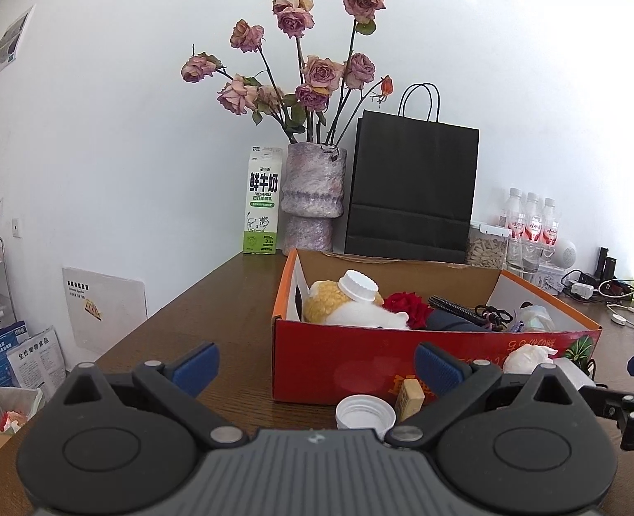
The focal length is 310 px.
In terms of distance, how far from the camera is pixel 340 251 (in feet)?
2.359

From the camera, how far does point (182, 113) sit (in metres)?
0.705

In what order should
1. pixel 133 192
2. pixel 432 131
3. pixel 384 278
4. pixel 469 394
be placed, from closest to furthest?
pixel 469 394 → pixel 384 278 → pixel 432 131 → pixel 133 192

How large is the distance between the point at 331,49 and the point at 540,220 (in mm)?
679

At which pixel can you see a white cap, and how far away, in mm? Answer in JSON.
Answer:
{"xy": [366, 411], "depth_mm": 193}

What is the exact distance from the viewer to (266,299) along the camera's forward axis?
0.424 m

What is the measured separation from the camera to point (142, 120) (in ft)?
2.350

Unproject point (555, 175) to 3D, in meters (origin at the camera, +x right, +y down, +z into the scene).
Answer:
(0.655, -0.233, 0.636)

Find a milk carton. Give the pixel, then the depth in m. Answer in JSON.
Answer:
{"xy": [260, 201], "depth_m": 0.640}

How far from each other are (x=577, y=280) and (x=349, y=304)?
0.834 meters

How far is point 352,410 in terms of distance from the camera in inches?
7.62

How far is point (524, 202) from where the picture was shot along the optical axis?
647 mm

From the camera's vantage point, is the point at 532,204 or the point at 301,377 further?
the point at 532,204

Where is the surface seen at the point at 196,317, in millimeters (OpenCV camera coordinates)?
(-143, 70, 343)

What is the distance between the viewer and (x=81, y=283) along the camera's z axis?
2.799 ft

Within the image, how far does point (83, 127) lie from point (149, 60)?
12.58 inches

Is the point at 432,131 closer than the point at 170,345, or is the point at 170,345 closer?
the point at 170,345

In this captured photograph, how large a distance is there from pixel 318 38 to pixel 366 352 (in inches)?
29.55

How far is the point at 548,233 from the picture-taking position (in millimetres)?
631

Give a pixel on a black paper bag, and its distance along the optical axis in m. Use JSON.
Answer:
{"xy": [410, 190], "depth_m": 0.595}
